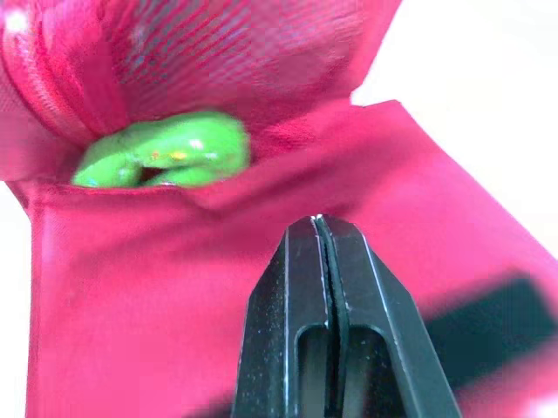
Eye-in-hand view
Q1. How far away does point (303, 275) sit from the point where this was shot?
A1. I'd estimate 6.6 centimeters.

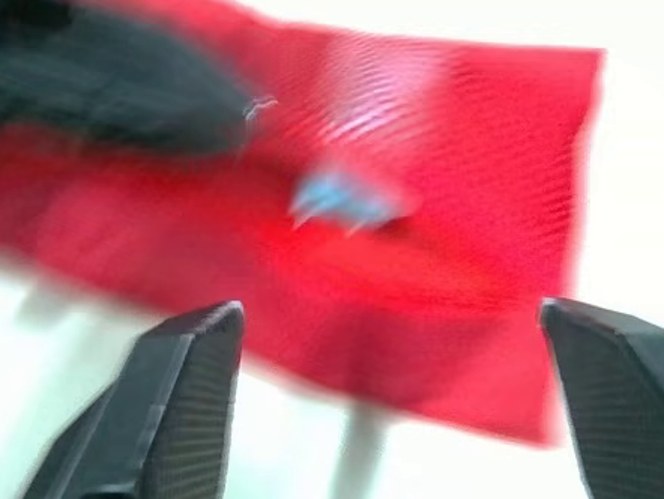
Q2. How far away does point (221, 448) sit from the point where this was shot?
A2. I'd estimate 8.5 centimeters.

